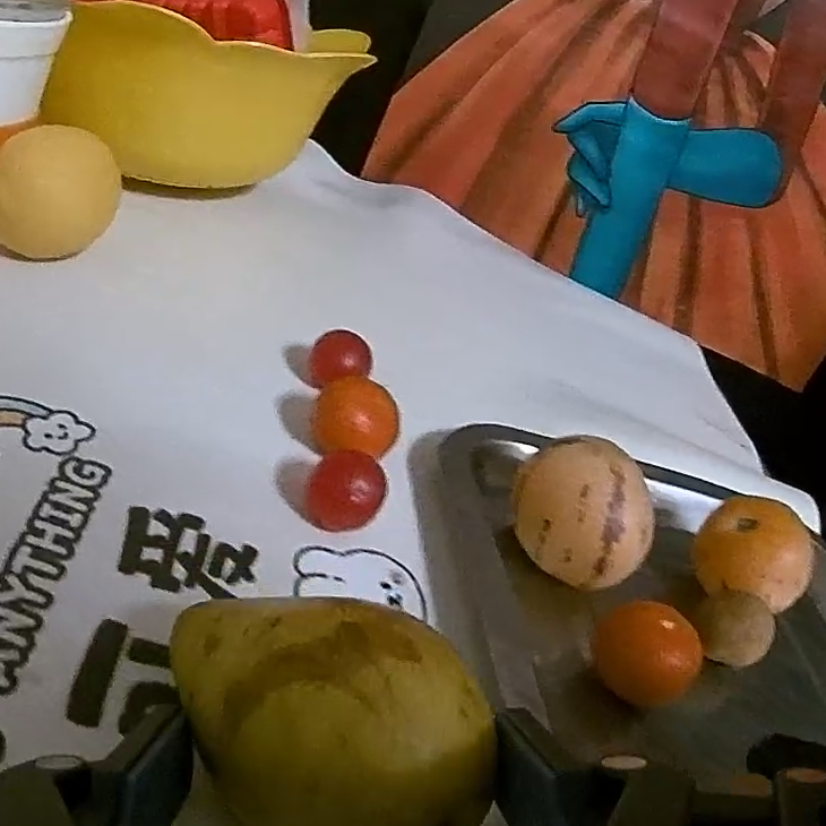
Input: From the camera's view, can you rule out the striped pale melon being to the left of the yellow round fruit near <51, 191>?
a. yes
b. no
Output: a. yes
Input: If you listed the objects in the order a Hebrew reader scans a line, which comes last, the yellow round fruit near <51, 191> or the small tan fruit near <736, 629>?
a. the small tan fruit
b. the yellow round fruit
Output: b. the yellow round fruit
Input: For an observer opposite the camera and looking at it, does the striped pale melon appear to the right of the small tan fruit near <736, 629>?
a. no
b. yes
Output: b. yes
